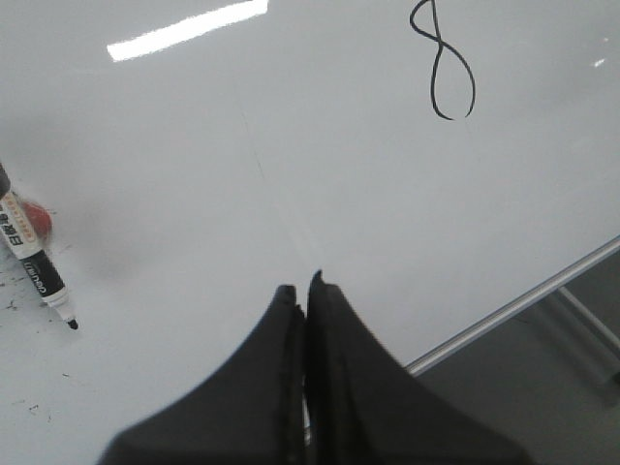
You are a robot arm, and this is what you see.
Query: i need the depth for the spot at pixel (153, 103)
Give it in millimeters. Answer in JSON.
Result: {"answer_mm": 318}
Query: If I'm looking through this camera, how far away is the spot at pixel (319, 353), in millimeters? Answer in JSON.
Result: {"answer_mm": 97}
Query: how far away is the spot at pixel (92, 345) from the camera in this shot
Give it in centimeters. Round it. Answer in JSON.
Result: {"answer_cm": 34}
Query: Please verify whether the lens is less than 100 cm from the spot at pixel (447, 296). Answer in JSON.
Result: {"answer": true}
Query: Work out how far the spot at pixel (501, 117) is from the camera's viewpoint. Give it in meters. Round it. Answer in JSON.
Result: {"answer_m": 0.44}
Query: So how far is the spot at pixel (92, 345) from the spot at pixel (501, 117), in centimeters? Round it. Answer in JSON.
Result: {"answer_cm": 39}
